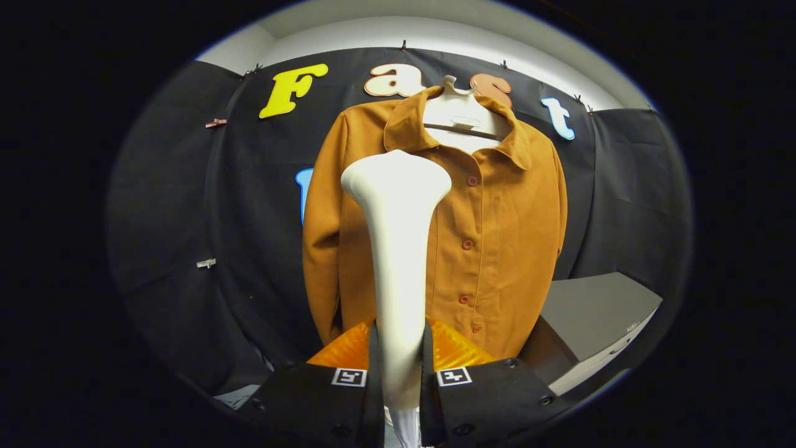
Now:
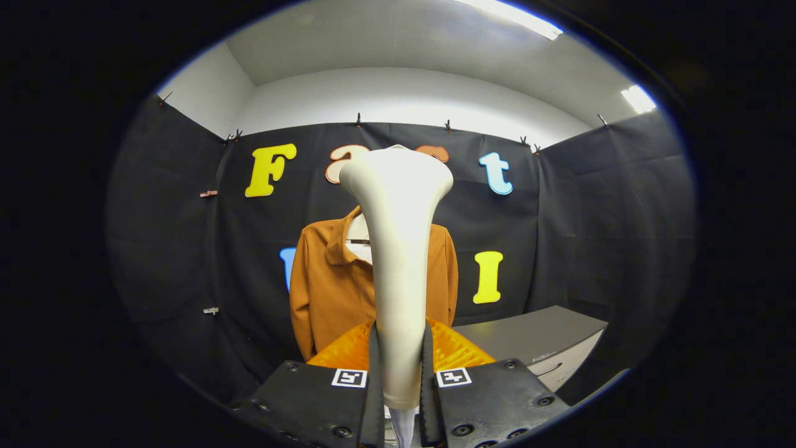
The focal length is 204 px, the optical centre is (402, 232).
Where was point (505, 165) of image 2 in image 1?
[566, 113]
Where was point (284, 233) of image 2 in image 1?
[303, 152]
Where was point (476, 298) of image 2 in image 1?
hidden
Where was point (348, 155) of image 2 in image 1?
[393, 72]
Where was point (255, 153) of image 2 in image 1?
[276, 77]
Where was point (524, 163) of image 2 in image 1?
[581, 118]
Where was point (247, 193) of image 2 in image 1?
[262, 114]
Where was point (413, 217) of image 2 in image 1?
moved
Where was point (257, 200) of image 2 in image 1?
[274, 120]
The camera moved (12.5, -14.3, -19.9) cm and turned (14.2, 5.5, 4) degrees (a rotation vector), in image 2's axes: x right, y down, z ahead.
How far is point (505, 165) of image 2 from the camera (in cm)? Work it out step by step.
Same point in image 1: (566, 113)
Lens distortion: too large to triangulate
Depth by eye ≈ 104.0 cm
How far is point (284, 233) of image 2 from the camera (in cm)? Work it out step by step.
Same point in image 1: (303, 152)
Lens distortion: too large to triangulate
Depth by eye ≈ 81.7 cm
